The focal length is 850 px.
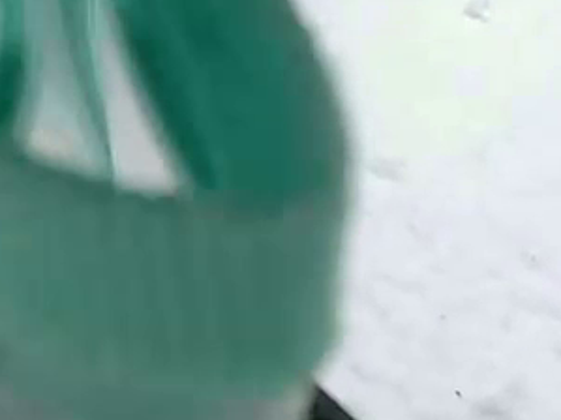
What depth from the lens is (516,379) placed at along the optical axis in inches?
11.55

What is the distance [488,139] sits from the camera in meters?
0.39

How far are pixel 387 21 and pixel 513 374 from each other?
0.23 meters

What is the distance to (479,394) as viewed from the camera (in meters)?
0.29

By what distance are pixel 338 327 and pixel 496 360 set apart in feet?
0.17

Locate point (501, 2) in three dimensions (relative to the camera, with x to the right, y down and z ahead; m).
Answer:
(0.120, -0.113, 0.475)

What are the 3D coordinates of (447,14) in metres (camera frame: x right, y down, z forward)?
(0.089, -0.105, 0.464)

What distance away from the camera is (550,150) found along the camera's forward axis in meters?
0.38

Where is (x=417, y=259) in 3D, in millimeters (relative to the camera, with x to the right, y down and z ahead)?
(51, 18, 331)

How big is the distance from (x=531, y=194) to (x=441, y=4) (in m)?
0.15

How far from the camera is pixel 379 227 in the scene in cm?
34.4

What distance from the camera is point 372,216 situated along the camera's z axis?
1.142 feet

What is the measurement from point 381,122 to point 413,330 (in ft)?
0.39

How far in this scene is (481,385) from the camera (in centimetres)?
29.1

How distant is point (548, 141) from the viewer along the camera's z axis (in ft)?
1.26

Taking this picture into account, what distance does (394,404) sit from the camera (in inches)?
11.20
